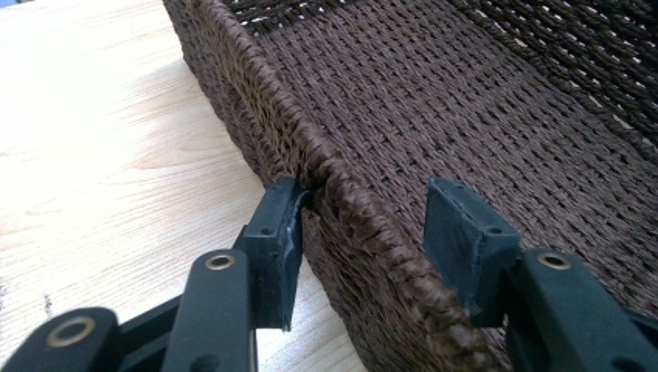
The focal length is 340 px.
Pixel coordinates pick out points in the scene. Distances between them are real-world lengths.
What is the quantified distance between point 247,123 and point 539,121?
0.21 metres

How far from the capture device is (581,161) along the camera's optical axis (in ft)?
0.73

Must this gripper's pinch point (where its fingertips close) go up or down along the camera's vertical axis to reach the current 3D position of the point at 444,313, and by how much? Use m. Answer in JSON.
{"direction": "down", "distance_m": 0.019}

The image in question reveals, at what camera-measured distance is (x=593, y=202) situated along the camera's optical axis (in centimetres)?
20.7

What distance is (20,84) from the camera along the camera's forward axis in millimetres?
253

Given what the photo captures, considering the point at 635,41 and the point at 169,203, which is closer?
the point at 169,203

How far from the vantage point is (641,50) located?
22.6cm

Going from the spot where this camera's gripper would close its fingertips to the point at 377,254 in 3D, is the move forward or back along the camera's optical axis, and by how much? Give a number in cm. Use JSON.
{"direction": "back", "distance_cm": 3.6}

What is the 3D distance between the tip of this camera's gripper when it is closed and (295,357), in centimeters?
9.8

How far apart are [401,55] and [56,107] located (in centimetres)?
26.4

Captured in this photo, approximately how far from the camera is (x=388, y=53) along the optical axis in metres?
0.27

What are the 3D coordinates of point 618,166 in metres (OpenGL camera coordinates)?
(0.194, 0.013, -0.222)

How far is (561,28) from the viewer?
0.26 m

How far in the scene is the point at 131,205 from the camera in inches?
8.03

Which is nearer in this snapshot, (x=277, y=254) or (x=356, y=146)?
(x=277, y=254)

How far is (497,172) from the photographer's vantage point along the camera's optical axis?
0.22 metres

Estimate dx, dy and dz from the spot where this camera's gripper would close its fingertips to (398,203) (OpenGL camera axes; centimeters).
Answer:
(3.2, -0.4, -9.1)

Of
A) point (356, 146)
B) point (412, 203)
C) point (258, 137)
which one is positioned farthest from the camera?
point (356, 146)

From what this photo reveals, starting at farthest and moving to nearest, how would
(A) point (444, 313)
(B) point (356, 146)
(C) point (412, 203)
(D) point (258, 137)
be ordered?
(B) point (356, 146) → (C) point (412, 203) → (D) point (258, 137) → (A) point (444, 313)

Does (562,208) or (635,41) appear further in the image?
(635,41)

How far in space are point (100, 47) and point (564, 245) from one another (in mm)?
371

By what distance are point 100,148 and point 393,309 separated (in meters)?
0.23

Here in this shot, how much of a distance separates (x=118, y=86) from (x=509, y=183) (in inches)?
11.44

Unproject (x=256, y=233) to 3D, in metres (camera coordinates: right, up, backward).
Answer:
(-0.015, -0.010, -0.073)

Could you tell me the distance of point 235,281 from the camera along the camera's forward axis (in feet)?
0.20

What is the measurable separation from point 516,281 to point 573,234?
165 millimetres

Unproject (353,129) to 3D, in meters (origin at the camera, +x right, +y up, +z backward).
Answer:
(0.017, 0.039, -0.233)
